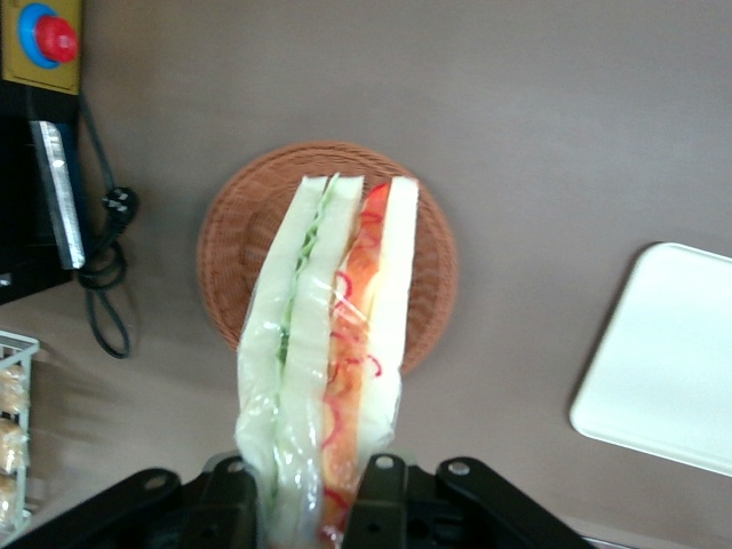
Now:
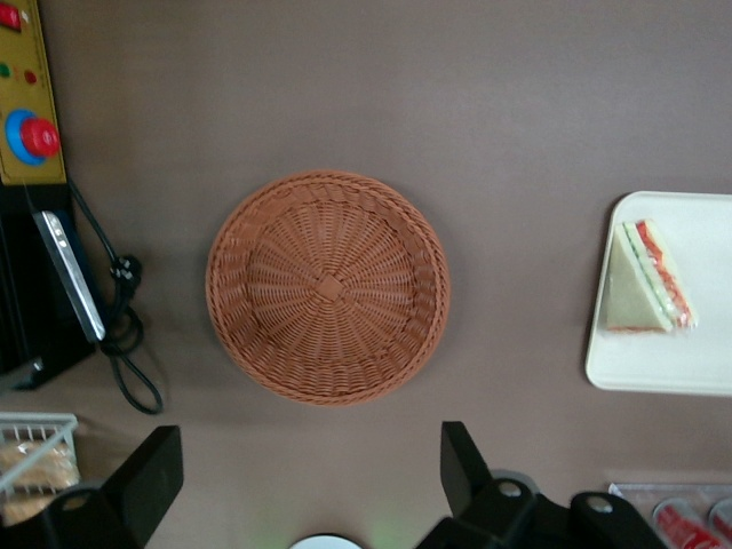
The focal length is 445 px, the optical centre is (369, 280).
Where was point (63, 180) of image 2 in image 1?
[73, 92]
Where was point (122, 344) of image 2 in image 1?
[101, 279]
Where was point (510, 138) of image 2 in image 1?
[552, 157]
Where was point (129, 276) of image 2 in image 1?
[123, 209]
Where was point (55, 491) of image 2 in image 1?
[2, 414]
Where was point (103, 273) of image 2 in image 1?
[95, 201]
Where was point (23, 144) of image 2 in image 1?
[36, 42]
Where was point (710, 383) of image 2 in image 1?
[694, 455]
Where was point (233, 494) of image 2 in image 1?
[183, 456]
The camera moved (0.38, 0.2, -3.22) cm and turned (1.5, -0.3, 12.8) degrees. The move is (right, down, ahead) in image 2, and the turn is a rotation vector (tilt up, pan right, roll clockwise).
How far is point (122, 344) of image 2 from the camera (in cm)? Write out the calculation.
Same point in image 1: (101, 279)
Lens distortion: small
With the camera's turn undone = (101, 279) rotated by (-1.5, 0.3, -12.8) degrees = (111, 350)
Shift in x = 111 - 122 = -11 px
Pixels from centre = 111 - 369 = -258 px
Depth = (focal length * move right - pixels from centre * move ahead) / shift = (445 * 0.38 - (-258) * (-3.22)) / (-11) = (169.1 - 830.76) / (-11) = -661.66 / (-11) = 60.2 cm
